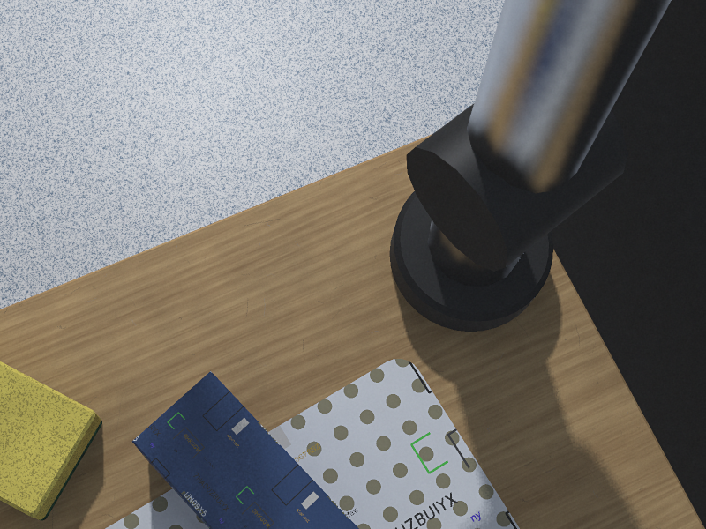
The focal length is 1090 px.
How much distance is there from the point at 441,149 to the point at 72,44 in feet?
4.000

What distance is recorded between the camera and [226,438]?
2.064 feet

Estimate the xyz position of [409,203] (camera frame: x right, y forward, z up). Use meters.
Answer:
(0.038, 0.734, 0.041)

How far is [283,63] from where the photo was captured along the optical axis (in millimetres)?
1671

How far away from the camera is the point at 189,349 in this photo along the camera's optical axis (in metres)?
0.728

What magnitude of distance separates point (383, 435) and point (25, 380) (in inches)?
9.09

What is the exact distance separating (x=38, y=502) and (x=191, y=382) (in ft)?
0.403

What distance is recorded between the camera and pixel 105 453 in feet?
2.307

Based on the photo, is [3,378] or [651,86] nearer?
[3,378]

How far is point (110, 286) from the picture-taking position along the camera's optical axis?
0.737 metres

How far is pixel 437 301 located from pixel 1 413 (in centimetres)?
28.3

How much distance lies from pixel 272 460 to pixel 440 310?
0.158m

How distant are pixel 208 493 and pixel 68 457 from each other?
107 mm

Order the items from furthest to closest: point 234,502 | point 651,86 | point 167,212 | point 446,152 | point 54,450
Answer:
point 167,212 → point 651,86 → point 54,450 → point 234,502 → point 446,152

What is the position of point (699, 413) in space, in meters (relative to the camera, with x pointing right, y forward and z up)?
(0.307, 0.970, -0.133)

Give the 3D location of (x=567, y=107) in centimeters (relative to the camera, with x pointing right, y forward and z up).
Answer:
(9.3, 47.6, 6.9)

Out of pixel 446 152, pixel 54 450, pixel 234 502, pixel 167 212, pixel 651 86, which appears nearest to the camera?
pixel 446 152

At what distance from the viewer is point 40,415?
677 millimetres

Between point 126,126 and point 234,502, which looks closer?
point 234,502

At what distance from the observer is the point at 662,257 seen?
917mm

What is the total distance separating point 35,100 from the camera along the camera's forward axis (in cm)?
162.5

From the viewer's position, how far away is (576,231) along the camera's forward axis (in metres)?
1.064

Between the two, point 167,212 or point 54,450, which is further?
point 167,212
